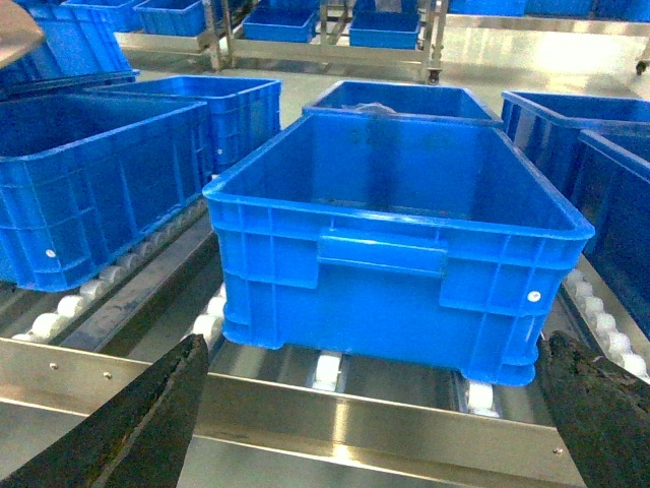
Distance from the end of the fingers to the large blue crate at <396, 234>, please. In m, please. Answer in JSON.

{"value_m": 0.235}

